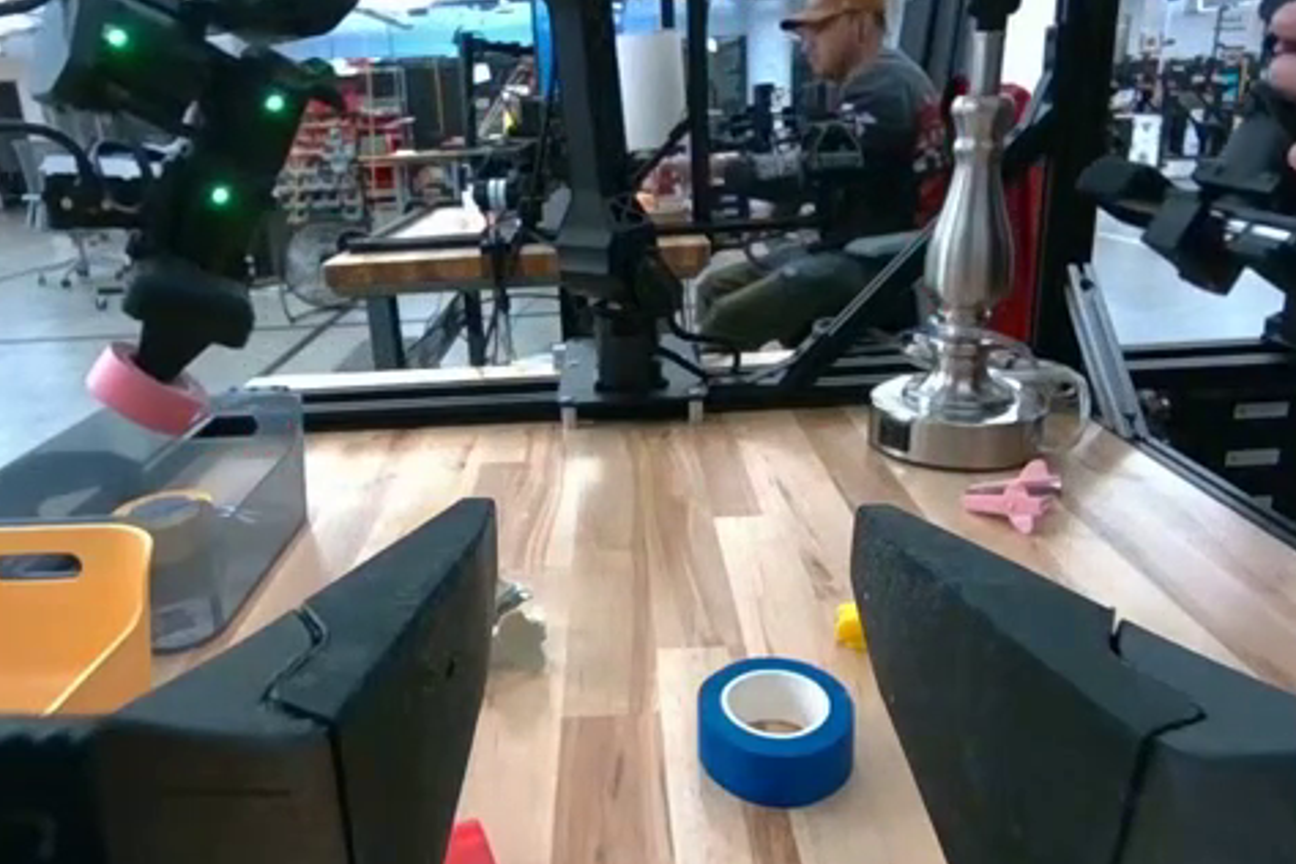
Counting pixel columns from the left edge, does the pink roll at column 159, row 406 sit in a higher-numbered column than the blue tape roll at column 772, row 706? no
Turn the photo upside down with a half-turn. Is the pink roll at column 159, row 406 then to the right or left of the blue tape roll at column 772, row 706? right
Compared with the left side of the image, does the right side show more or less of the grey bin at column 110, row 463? less
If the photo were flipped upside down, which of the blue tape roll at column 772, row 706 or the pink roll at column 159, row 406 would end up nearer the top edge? the blue tape roll
